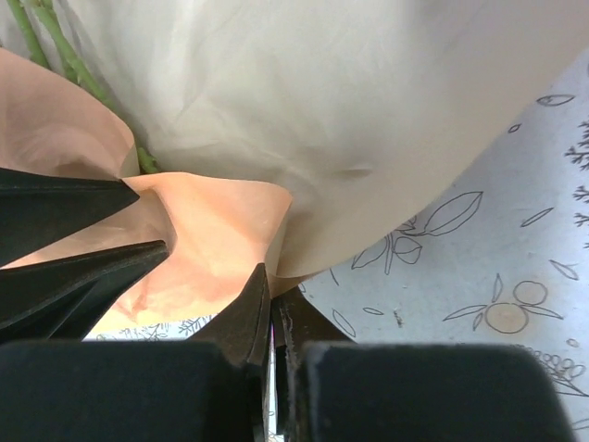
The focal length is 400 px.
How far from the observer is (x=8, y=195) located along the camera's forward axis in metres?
0.138

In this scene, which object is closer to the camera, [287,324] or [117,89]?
[287,324]

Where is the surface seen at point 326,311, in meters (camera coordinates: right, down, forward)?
(0.012, 0.036, 0.157)

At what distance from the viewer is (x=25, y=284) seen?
4.77 inches

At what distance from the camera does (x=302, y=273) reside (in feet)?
0.477

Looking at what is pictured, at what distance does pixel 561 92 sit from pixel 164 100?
138mm

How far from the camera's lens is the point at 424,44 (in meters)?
0.120

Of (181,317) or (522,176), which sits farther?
(181,317)

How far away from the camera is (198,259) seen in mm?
175

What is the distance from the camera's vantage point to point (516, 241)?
0.396 ft

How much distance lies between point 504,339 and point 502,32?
91mm

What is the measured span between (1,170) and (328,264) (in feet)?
0.411

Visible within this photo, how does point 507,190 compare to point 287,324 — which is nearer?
point 287,324

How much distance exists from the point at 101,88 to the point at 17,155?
55mm

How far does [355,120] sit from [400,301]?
64 millimetres

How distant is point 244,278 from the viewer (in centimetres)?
16.5

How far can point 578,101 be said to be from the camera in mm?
106

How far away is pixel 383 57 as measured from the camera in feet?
0.415

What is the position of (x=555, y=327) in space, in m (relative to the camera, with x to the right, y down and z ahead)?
(0.077, 0.032, 0.121)

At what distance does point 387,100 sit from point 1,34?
20.0 centimetres

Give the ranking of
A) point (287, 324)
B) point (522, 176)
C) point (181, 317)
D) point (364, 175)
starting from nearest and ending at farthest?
1. point (287, 324)
2. point (522, 176)
3. point (364, 175)
4. point (181, 317)

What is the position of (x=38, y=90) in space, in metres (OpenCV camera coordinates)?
(-0.121, -0.062, 0.182)

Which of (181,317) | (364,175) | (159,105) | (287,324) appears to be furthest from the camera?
(181,317)
